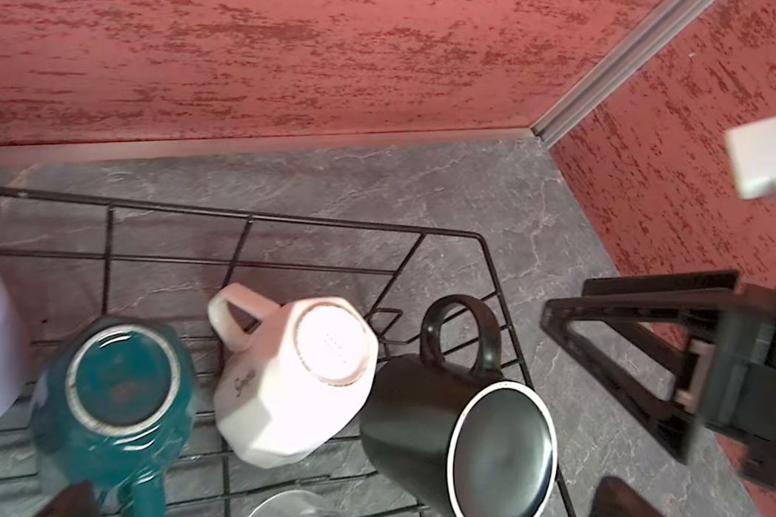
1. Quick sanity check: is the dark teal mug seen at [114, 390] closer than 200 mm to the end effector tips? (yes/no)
Yes
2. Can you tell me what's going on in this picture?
Several mugs sit upside down in a black wire rack on a grey stone-patterned surface, next to reddish walls, with black gripper parts at the edges of the view.
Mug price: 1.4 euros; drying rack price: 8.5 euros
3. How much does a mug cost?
A mug costs 1.4 euros.
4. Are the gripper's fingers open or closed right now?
They look open
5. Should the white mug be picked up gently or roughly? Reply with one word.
Gently
